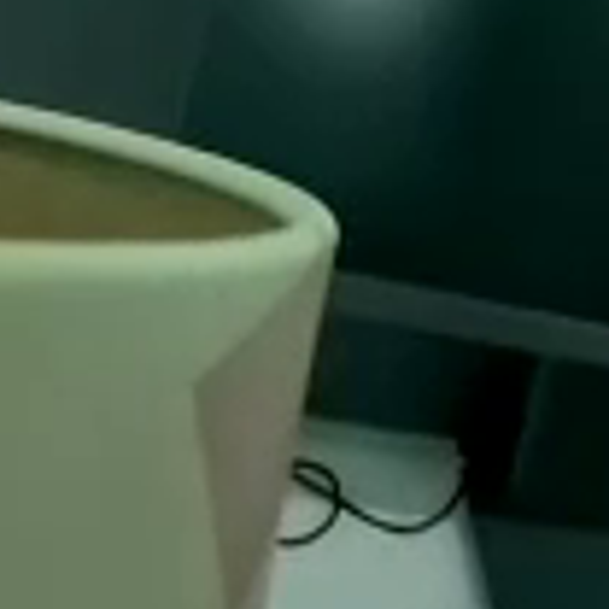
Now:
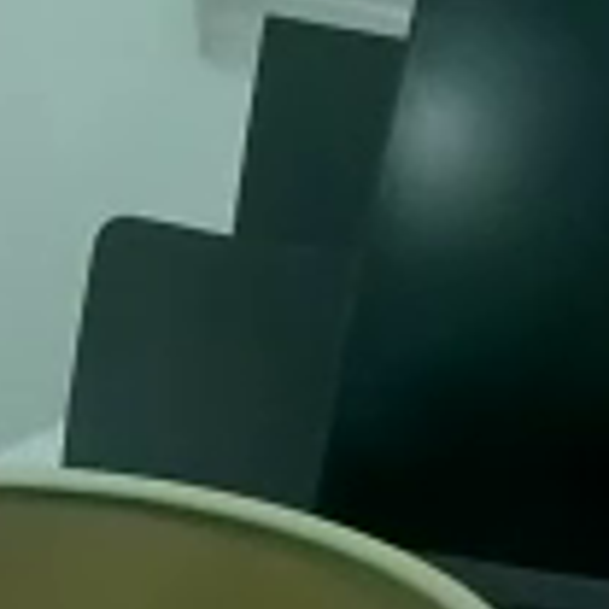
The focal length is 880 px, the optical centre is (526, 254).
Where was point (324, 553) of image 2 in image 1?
[138, 162]
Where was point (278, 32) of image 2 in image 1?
out of view
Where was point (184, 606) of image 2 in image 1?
out of view
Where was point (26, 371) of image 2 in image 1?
out of view
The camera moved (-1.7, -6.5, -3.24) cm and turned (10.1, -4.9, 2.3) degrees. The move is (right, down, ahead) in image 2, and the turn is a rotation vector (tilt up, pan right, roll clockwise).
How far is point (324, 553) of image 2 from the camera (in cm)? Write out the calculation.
Same point in image 1: (138, 162)
Lens distortion: too large to triangulate
Depth by eye ≈ 23.1 cm
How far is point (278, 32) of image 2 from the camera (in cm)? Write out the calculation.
Same point in image 1: out of view, so can't triangulate
Depth by eye ≈ 68.4 cm
